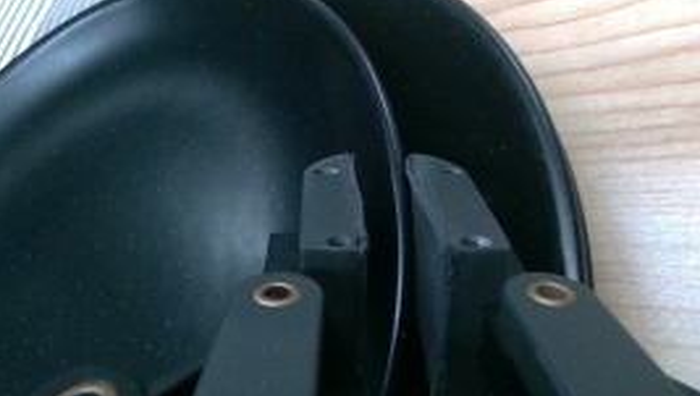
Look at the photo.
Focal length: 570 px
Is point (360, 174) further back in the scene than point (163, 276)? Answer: no
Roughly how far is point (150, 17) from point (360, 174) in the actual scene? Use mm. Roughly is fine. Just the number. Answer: 119
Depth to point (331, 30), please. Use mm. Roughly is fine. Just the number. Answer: 130
